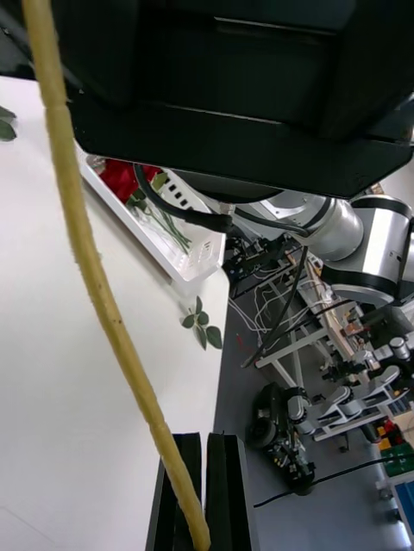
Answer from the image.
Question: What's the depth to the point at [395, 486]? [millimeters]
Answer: 4175 millimeters

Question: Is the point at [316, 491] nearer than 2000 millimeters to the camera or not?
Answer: no

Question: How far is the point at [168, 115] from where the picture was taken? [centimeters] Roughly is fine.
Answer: 11 centimeters

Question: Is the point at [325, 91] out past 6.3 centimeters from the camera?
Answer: yes

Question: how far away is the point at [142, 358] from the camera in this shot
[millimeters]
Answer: 545 millimeters

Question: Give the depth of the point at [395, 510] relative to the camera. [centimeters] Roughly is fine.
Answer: 417 centimeters

